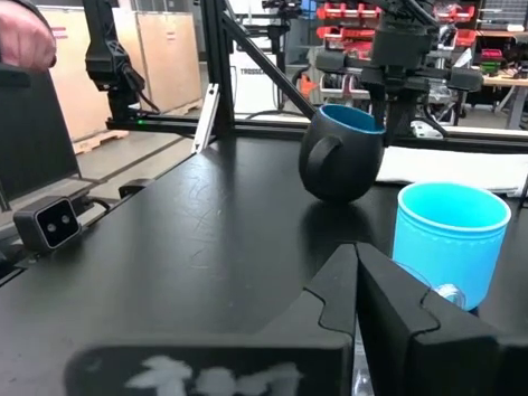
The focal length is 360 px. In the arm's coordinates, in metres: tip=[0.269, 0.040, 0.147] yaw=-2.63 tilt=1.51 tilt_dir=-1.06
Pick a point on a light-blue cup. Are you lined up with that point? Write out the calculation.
Light-blue cup: at (452, 216)
Spot straight below the gripper: below the image
Error right in the image ≈ 0.113 m
Error up in the image ≈ 0.201 m
Image right, in the arm's axes = (cos(yaw), sin(yaw)) = (cos(-2.63), sin(-2.63)) = (-0.872, -0.490)
Image up, in the arm's axes = (-sin(yaw), cos(yaw)) = (0.490, -0.872)
Move = error right * image right + error up * image up = 0.113 * (-0.872, -0.490) + 0.201 * (0.490, -0.872) = (0.000, -0.231) m
New position = tip + move = (0.269, 0.040) + (0.000, -0.231) = (0.269, -0.191) m
Length of the move = sqrt(0.000^2 + (-0.231)^2) = 0.231 m
Lined up (within 0.02 m)? 0.231 >= 0.02, so no
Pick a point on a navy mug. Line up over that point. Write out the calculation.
Navy mug: at (342, 143)
Spot straight below the gripper: below the image
Error right in the image ≈ 0.017 m
Error up in the image ≈ 0.305 m
Image right, in the arm's axes = (cos(yaw), sin(yaw)) = (cos(-2.63), sin(-2.63)) = (-0.872, -0.490)
Image up, in the arm's axes = (-sin(yaw), cos(yaw)) = (0.490, -0.872)
Move = error right * image right + error up * image up = 0.017 * (-0.872, -0.490) + 0.305 * (0.490, -0.872) = (0.135, -0.274) m
New position = tip + move = (0.269, 0.040) + (0.135, -0.274) = (0.404, -0.234) m
Length of the move = sqrt(0.135^2 + (-0.274)^2) = 0.305 m
Lined up before moving (within 0.02 m)? 0.305 >= 0.02, so no
